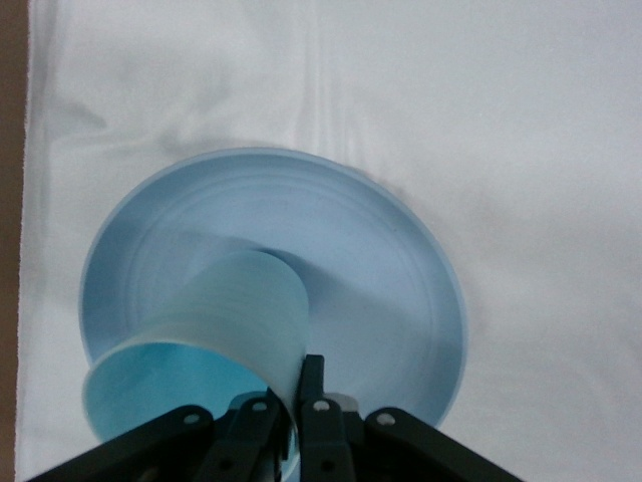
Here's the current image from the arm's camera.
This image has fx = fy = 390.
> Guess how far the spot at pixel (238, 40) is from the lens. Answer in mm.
176 millimetres
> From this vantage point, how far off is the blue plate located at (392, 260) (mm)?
196 millimetres
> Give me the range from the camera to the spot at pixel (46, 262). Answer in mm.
220 millimetres
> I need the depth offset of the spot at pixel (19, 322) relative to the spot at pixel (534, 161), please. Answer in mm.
53 millimetres
